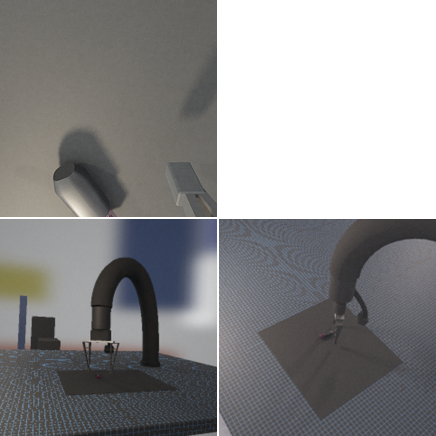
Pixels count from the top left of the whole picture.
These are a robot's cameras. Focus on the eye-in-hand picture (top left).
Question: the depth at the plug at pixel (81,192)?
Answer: 3.6 inches

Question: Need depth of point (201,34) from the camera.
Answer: 3.0 inches

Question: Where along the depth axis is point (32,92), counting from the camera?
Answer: 3.2 inches

